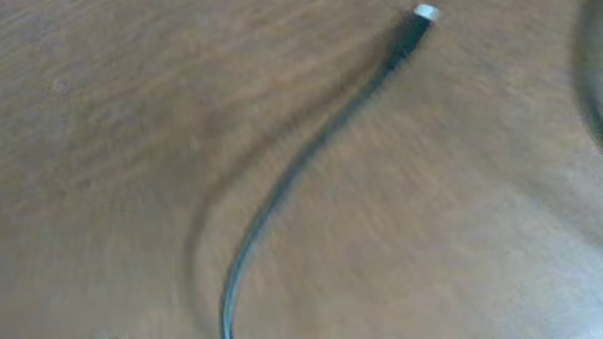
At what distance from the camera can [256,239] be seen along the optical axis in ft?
0.766

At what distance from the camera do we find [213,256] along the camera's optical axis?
0.236 meters

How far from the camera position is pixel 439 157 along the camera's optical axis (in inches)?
8.72

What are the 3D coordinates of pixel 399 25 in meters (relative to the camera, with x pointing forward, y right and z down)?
(0.227, 0.044, -0.064)

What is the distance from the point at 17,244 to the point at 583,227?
0.862 ft

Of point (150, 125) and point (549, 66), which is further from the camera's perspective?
point (150, 125)

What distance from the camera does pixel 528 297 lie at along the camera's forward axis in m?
0.212

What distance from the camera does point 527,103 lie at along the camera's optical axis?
8.51 inches

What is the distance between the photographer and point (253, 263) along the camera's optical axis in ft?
0.765

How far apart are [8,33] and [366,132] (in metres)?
0.183

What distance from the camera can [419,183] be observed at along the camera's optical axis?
22.2cm

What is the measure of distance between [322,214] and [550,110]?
110mm

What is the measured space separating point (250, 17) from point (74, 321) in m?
0.166

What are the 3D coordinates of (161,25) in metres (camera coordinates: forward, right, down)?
(0.247, -0.066, -0.068)

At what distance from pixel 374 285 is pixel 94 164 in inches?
5.65

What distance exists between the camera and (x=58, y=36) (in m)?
0.255

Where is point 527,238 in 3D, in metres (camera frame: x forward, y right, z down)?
(0.213, 0.098, 0.030)

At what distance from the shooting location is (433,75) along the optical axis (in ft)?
0.733

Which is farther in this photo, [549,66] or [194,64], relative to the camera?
[194,64]
